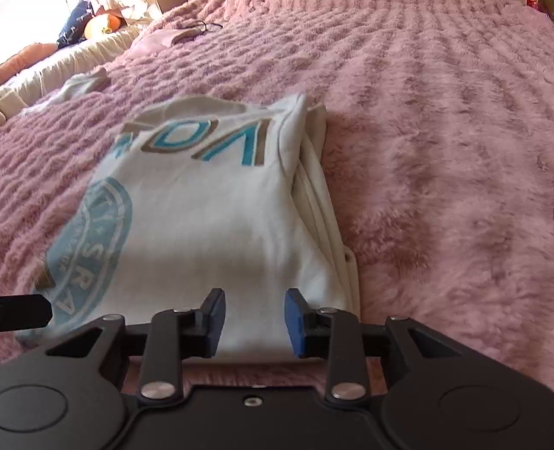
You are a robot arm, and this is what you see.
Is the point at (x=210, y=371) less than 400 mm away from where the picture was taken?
Yes.
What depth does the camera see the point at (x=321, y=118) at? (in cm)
32.6 cm.
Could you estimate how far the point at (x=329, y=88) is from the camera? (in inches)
About 16.3 in.
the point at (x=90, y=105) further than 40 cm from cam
Yes.
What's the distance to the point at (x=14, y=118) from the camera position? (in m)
Roughly 0.756 m.
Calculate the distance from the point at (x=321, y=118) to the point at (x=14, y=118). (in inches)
41.1 in or so.
